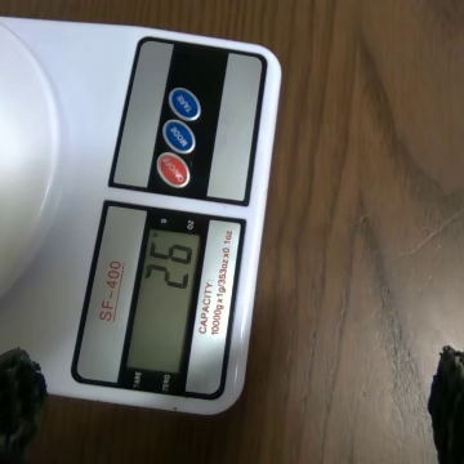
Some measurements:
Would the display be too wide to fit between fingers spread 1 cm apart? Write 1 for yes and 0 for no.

1

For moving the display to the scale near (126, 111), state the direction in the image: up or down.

up

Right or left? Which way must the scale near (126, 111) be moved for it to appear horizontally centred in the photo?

right

